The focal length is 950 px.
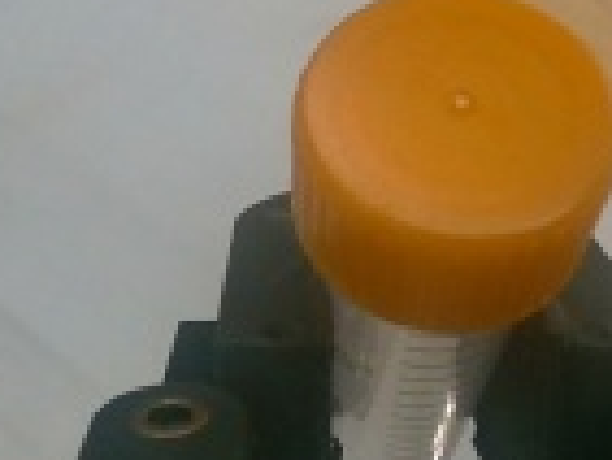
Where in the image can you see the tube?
(440, 301)

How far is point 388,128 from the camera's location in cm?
5.4

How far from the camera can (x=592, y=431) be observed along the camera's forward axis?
7.6cm

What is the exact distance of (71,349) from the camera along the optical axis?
0.965 ft

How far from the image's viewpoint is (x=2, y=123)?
354 millimetres

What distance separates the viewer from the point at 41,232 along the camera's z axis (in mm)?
323

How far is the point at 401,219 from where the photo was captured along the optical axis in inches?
1.99

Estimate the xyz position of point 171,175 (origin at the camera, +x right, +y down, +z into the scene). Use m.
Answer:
(-0.048, -0.019, 0.340)

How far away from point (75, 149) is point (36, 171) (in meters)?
0.016

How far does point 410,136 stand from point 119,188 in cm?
29.2

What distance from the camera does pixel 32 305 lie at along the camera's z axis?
30.4cm

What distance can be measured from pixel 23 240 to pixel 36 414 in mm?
67

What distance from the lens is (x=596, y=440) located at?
7.6 centimetres

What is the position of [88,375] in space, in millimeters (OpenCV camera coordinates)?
(-66, 45, 288)
